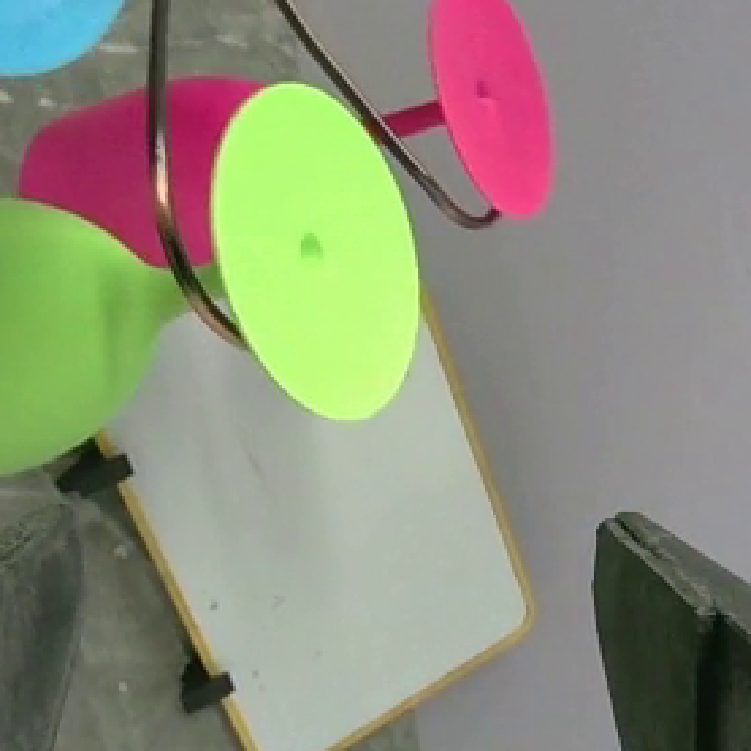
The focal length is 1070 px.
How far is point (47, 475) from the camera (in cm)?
57.6
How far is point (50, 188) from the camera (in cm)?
37.1
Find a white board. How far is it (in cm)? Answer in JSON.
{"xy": [340, 565], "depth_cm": 65.0}
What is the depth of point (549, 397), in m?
0.728
